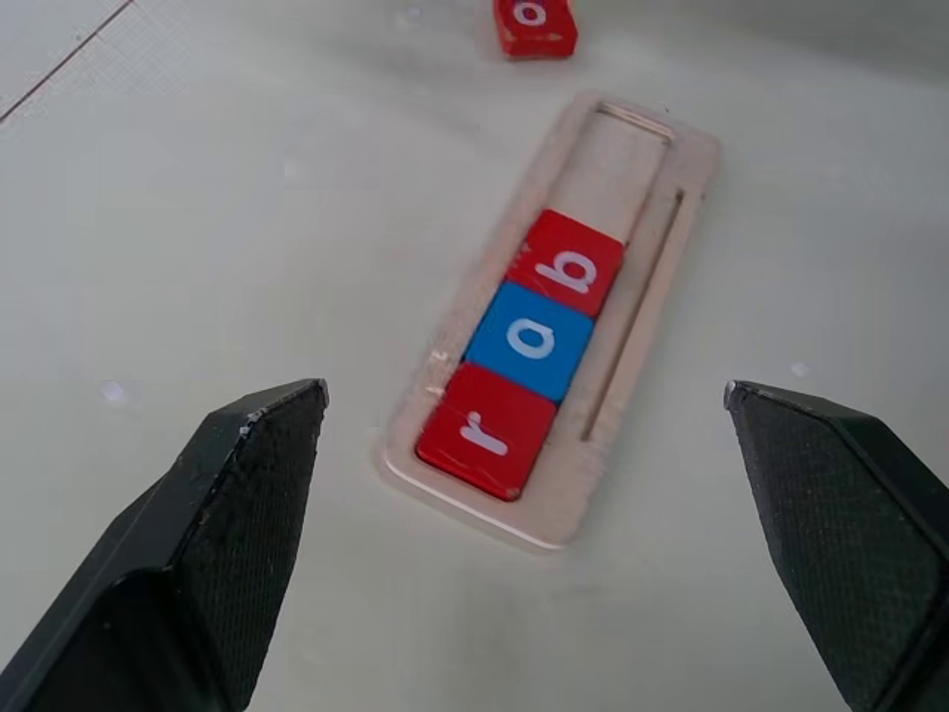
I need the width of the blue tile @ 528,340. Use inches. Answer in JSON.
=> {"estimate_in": 1.2}
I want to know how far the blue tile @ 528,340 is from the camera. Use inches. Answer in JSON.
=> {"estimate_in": 6.8}
